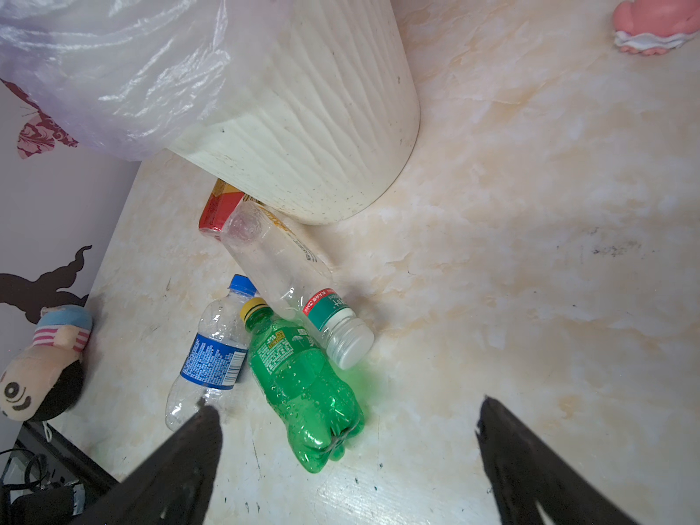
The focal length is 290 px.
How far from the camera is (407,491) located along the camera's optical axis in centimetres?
23.3

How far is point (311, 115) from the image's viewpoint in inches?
7.81

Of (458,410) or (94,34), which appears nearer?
(94,34)

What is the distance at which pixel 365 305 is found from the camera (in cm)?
29.7

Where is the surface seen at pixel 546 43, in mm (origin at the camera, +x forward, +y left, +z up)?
(282, -194, 201)

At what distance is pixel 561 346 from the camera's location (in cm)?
21.1

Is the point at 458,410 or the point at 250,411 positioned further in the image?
the point at 250,411

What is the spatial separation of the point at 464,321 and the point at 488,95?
21.8cm

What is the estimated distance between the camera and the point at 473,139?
29.1 cm

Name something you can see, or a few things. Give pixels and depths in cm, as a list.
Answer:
- plush doll [45,363]: 47.4 cm

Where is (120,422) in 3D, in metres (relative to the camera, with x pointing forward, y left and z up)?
(0.438, 0.335, -0.218)

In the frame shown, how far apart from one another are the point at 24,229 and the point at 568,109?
2.989 feet

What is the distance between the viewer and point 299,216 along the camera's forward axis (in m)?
0.319

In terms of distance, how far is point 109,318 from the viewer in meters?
0.550

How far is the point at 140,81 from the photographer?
138mm

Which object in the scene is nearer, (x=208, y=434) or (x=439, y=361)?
(x=208, y=434)

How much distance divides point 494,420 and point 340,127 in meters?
0.195

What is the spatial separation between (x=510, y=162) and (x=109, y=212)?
2.783 feet
